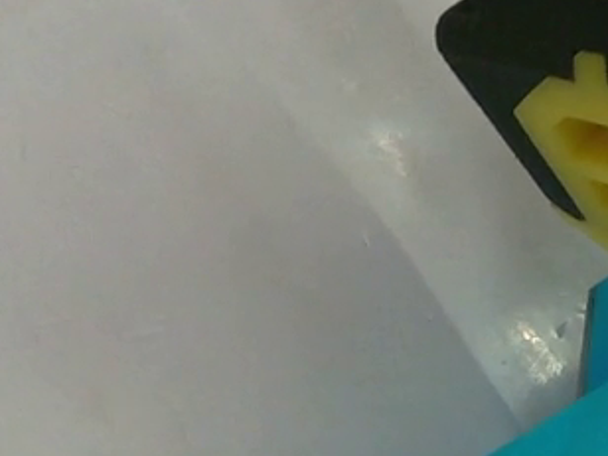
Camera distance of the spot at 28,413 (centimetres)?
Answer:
13.4 cm
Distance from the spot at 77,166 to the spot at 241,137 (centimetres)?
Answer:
3.2 cm
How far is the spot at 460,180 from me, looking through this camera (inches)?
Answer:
6.5 in
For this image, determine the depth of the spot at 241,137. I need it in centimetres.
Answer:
16.2 cm
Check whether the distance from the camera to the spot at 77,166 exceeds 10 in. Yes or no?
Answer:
no
